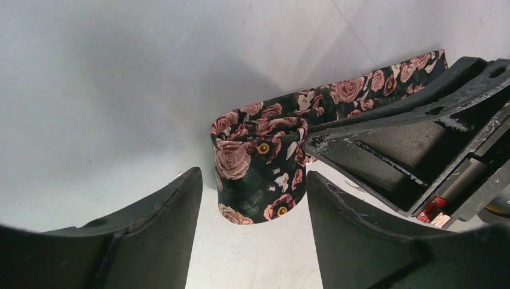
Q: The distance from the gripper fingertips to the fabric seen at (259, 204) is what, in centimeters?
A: 1.7
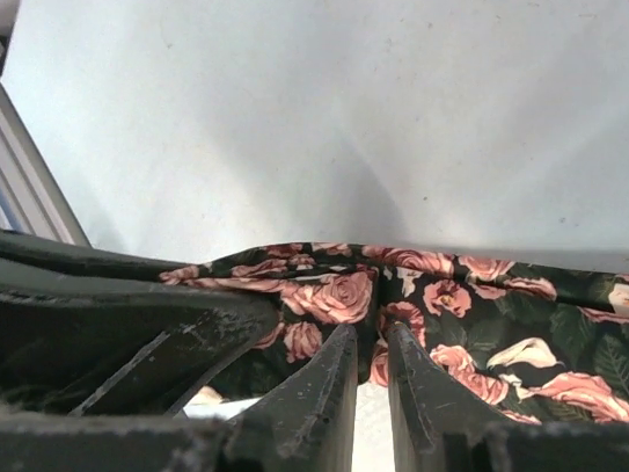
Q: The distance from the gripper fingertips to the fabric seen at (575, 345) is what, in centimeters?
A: 6.2
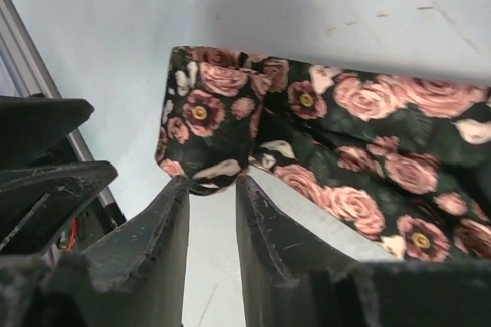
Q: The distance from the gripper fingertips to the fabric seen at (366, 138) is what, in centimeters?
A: 9.9
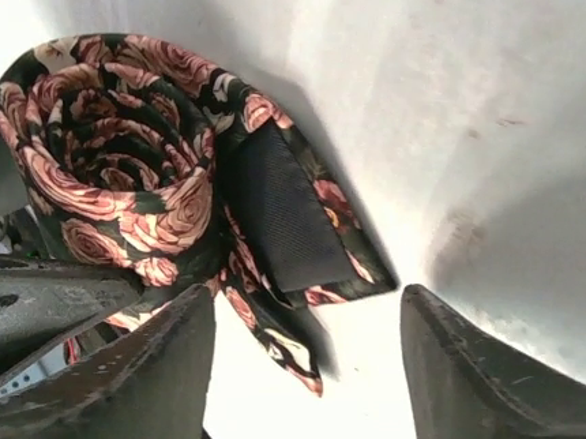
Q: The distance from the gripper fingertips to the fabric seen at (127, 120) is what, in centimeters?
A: 9.1
